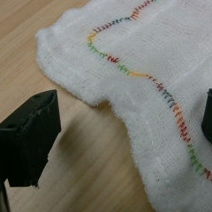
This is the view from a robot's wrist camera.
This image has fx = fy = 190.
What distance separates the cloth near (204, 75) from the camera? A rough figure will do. The distance between the lens and the cloth near (204, 75) is 10 cm.
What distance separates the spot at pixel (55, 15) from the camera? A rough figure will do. The distance between the lens and the spot at pixel (55, 15) is 14 cm.
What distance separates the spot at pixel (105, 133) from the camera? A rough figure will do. The distance between the lens and the spot at pixel (105, 133) is 10 cm.
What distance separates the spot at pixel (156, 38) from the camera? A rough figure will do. The distance between the lens and the spot at pixel (156, 38) is 13 cm.
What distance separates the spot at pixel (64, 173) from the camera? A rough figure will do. The distance between the lens and the spot at pixel (64, 173) is 10 cm.
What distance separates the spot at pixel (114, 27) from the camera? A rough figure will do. The distance between the lens and the spot at pixel (114, 27) is 13 cm.
